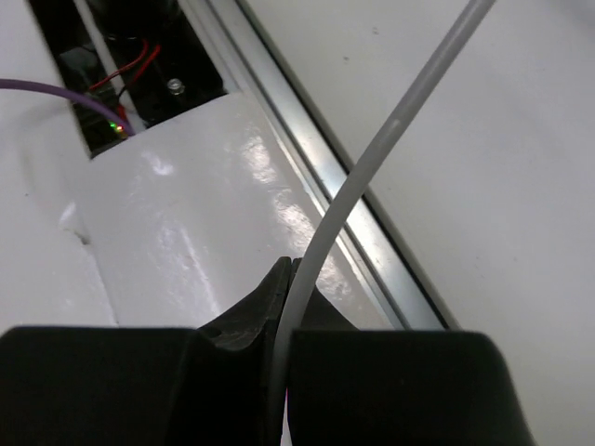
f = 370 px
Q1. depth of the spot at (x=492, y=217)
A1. 26.0 centimeters

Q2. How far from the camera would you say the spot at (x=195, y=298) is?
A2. 23.4 centimeters

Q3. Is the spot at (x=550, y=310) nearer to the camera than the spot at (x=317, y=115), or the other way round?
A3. the spot at (x=550, y=310)

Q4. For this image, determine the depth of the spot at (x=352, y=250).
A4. 25.0 centimeters

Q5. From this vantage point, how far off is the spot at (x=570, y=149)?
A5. 27.8 centimeters

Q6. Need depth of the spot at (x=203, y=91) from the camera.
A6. 28.3 centimeters

